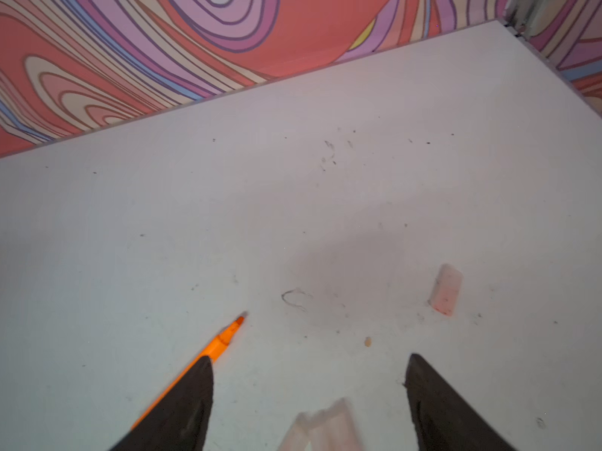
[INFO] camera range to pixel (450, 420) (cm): 6
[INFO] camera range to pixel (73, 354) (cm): 27
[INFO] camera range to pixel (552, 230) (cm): 24
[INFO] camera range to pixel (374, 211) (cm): 28
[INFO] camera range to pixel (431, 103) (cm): 33
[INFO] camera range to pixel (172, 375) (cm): 24
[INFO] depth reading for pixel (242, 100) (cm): 41
